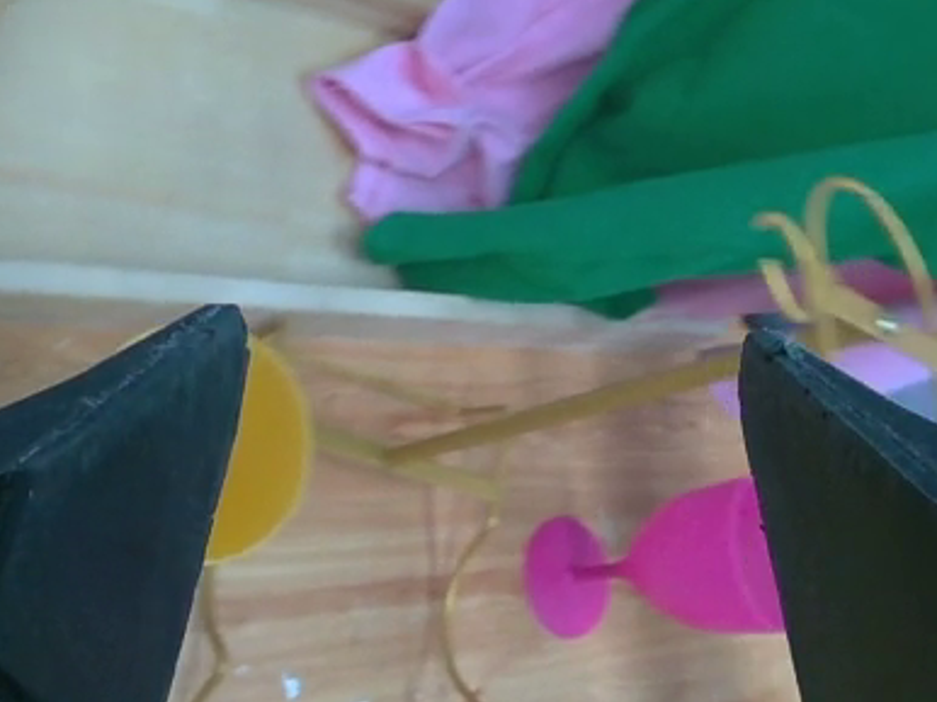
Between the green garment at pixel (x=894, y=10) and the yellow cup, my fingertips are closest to the yellow cup.
